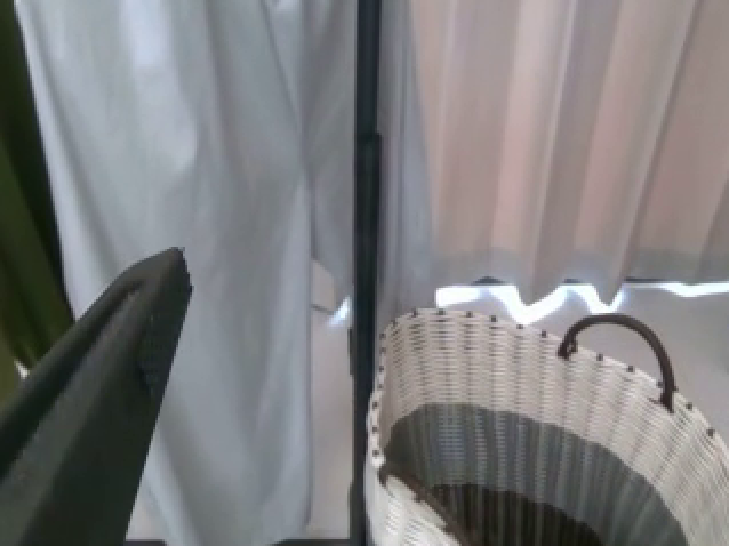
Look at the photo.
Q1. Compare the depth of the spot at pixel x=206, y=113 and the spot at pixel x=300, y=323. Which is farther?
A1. the spot at pixel x=300, y=323

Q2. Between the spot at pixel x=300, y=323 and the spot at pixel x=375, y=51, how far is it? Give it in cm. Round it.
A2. 26 cm

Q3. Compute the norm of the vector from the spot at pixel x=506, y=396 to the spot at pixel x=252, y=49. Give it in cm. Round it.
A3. 60 cm

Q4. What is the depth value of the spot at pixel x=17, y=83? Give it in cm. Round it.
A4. 66 cm

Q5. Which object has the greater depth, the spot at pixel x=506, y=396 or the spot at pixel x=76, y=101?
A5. the spot at pixel x=506, y=396

